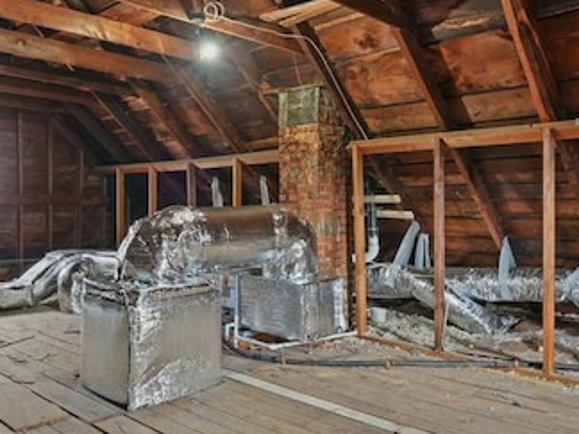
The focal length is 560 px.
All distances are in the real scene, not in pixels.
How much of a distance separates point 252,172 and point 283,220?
1850 millimetres

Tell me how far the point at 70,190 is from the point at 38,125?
925 mm

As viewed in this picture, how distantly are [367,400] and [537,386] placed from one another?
1.03 meters

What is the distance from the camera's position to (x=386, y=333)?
4.75 metres

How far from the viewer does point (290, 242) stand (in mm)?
3927

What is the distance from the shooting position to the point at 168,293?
2.96m

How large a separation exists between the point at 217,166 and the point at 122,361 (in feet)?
10.8

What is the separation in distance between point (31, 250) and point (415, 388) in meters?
5.40

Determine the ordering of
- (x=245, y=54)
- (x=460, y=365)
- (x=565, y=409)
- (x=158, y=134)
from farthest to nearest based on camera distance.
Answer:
(x=158, y=134) → (x=245, y=54) → (x=460, y=365) → (x=565, y=409)

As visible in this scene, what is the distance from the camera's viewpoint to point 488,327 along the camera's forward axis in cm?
460

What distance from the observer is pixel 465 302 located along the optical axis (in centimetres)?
461

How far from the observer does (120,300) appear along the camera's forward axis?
2.86 meters

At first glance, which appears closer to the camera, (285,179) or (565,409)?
(565,409)

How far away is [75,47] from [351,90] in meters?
2.25

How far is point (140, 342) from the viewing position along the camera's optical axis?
9.29 ft

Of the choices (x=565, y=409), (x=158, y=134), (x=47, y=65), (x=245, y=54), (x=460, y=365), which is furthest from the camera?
(x=158, y=134)

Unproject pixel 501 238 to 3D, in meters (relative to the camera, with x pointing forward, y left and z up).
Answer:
(4.52, -1.62, -0.16)

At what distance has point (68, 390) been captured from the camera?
310cm

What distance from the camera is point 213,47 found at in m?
4.11

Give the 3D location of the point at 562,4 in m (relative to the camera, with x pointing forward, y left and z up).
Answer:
(3.03, -1.42, 1.12)

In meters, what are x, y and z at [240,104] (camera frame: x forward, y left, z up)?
(5.01, 0.45, 1.02)

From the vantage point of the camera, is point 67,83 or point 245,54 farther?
point 67,83

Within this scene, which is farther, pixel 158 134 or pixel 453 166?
pixel 158 134
